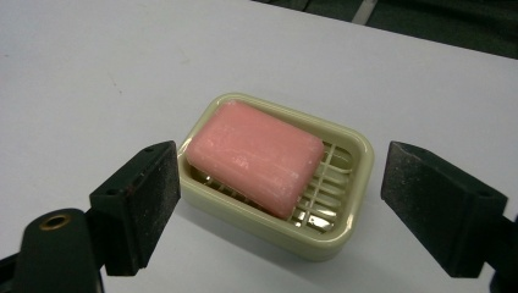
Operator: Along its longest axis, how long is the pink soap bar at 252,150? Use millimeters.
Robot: It comes to about 75 mm.
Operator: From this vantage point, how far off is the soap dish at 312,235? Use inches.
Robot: Its depth is about 5.8 in.
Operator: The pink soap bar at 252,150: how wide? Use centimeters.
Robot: It measures about 5.2 cm.
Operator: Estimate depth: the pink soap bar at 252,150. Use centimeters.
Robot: Estimated at 16.1 cm.
